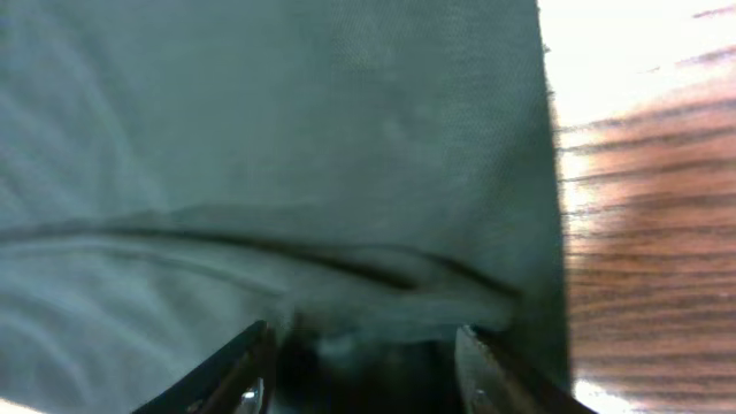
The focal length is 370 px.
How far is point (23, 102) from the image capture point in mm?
156

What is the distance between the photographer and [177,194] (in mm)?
129

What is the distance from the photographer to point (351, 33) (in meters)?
0.097

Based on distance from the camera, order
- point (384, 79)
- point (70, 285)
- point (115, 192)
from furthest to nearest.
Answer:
point (70, 285), point (115, 192), point (384, 79)

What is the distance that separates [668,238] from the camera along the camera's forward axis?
0.262ft

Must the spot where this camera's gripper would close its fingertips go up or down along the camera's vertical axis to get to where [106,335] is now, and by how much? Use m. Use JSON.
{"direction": "down", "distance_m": 0.021}

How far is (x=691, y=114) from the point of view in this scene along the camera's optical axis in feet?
0.244

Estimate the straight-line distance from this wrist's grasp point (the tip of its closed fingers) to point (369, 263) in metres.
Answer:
0.021

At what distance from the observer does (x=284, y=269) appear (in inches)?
4.47

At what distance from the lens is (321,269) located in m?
0.109

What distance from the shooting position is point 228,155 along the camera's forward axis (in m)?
0.118

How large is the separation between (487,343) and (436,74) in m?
0.063

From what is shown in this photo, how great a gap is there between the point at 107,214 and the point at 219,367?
0.112 m

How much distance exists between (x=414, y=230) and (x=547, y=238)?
32 mm

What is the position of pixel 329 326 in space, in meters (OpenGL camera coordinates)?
(-0.010, -0.035, -0.110)

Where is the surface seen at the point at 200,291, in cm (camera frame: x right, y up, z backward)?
(-5.7, -3.0, -13.0)

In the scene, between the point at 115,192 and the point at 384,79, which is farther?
the point at 115,192

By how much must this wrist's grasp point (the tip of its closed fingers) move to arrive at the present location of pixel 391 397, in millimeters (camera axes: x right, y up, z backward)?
(8, -21, -13)

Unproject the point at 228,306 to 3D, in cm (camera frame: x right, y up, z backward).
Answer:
(-4.6, -3.4, -12.6)

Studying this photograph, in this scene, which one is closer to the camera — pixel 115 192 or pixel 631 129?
pixel 631 129

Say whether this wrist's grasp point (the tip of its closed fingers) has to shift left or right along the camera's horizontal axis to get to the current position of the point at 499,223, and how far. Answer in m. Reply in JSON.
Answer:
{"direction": "right", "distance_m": 0.033}

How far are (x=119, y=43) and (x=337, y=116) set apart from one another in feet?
0.289

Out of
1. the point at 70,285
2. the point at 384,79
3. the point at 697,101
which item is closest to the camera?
the point at 697,101

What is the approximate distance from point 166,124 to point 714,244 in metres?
0.153

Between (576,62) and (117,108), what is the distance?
146 mm

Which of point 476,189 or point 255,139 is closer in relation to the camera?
point 476,189

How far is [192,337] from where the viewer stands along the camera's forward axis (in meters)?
0.136
